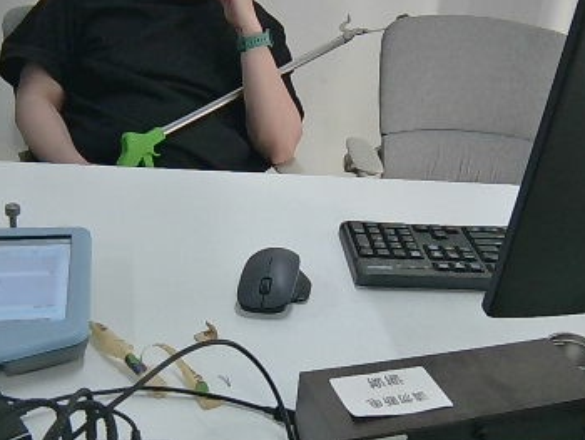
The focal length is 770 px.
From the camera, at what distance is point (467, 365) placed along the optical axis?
0.60 meters

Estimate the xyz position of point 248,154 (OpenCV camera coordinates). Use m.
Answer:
(-0.084, -0.124, 1.486)

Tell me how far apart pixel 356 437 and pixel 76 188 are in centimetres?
60.6

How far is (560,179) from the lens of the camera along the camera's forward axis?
489 mm

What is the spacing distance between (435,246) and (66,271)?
41.3 cm

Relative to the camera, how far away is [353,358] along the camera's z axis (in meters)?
0.71

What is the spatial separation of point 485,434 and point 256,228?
45.4 cm

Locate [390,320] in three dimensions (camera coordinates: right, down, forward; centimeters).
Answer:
(9.9, 10.2, 77.8)

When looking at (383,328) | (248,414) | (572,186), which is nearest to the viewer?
(572,186)

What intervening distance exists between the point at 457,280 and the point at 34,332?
44.0cm

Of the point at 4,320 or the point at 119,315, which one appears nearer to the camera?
the point at 4,320

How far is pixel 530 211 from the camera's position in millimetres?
495

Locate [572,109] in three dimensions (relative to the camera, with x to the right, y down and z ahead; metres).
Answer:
(0.168, -0.066, 0.462)

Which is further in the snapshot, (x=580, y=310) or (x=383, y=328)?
(x=383, y=328)

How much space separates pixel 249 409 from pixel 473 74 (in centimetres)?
124.9

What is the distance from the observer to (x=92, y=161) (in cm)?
142.7

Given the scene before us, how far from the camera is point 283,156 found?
1.52 meters

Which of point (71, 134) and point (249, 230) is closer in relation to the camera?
point (249, 230)

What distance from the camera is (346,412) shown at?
0.54 m

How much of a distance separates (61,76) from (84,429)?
1097mm

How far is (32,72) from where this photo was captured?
4.834 feet

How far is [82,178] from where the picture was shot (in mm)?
1024

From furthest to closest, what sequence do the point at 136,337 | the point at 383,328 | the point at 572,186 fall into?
the point at 383,328
the point at 136,337
the point at 572,186
